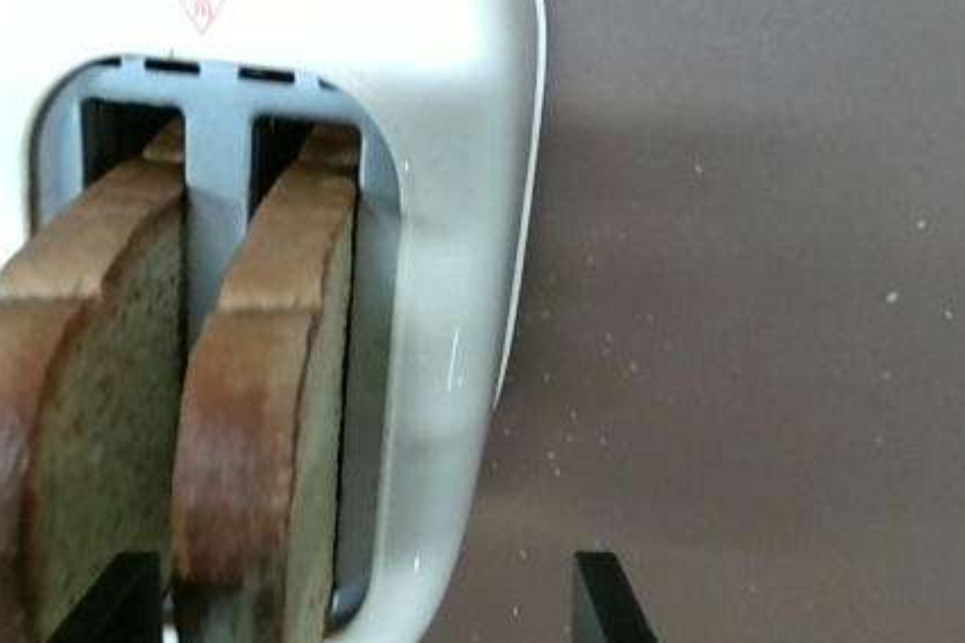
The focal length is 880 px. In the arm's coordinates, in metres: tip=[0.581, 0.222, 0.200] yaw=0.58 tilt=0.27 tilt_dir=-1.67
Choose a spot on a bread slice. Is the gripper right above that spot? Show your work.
Bread slice: at (257, 469)
Going straight down, the gripper lands at: (412, 456)
Gap right in the picture ≈ -0.012 m
Gap up in the picture ≈ 0.034 m
Picture right, in the arm's axes = (cos(yaw), sin(yaw)) = (cos(0.58), sin(0.58)) = (0.836, 0.548)
Picture up, in the arm's axes = (-sin(yaw), cos(yaw)) = (-0.548, 0.836)
Move = gap right × picture right + gap up × picture up = -0.012 × (0.836, 0.548) + 0.034 × (-0.548, 0.836) = (-0.029, 0.022) m
Goal = tip + move = (0.581, 0.222) + (-0.029, 0.022) = (0.552, 0.244) m
Distance to move = √((-0.029)² + 0.022²) = 0.036 m
Lined up (within 0.02 m)? 0.036 ≥ 0.02, so no
